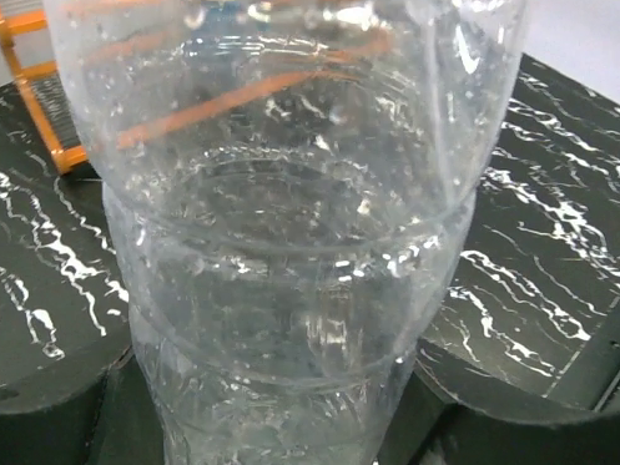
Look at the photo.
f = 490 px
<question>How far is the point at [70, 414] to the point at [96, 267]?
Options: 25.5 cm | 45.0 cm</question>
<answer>45.0 cm</answer>
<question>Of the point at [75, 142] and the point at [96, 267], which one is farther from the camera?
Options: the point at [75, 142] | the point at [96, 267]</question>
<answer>the point at [75, 142]</answer>
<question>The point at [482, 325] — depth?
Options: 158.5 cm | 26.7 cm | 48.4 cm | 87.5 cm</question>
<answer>48.4 cm</answer>
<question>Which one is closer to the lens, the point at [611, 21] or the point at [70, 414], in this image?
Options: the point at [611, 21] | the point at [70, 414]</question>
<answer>the point at [70, 414]</answer>
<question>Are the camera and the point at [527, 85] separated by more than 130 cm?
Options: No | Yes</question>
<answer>No</answer>
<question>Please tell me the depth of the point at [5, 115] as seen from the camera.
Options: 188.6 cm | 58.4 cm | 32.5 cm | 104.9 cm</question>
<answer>58.4 cm</answer>
